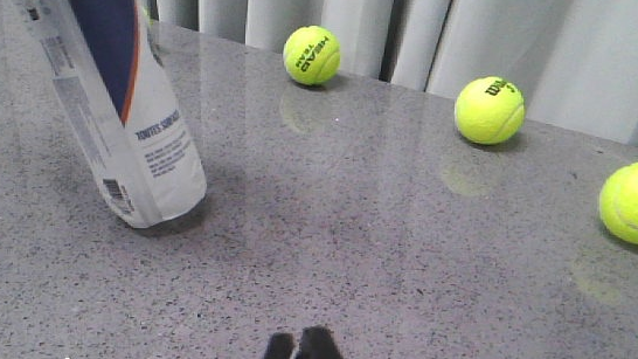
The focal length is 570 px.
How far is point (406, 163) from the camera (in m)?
0.554
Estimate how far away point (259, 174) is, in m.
0.507
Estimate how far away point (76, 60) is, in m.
0.326
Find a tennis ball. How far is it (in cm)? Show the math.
Location: (487, 112)
Endpoints: (489, 76), (489, 144)
Size in the image = 144 − 76 = 68 px
Physical size ≈ 6.7 cm
Depth = focal length × physical size / size in the image = 570 × 6.7 / 68 = 56.2 cm
